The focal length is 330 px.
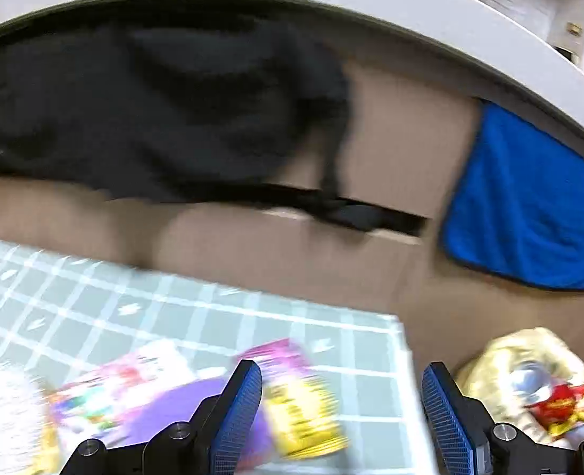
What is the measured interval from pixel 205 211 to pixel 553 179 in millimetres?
355

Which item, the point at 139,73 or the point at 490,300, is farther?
the point at 490,300

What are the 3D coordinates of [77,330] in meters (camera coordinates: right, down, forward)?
(-0.206, 0.078, 0.252)

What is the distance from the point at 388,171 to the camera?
0.28 metres

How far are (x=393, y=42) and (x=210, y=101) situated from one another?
0.502 ft

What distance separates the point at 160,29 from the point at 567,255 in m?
0.49

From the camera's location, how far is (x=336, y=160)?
0.26 meters

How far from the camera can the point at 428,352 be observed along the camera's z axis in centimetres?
39.0

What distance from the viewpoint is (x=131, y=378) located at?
22.2 cm

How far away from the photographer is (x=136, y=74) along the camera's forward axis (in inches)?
9.24

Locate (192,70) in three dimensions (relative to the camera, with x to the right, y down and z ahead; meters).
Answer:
(-0.082, -0.134, 0.230)

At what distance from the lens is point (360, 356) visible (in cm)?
28.8

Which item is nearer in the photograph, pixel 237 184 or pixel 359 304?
pixel 237 184

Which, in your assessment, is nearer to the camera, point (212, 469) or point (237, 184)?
point (212, 469)

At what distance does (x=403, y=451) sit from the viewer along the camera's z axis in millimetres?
209

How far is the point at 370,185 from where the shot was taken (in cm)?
28.8

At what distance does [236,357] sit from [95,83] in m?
0.27

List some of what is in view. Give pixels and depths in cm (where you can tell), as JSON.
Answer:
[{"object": "black bag", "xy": [126, 101], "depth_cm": 24.1}, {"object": "yellowish trash bag", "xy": [515, 362], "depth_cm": 30.8}, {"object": "green checked cloth", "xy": [180, 303], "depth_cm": 30.7}, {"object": "white crumpled ball", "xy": [1, 420]}]
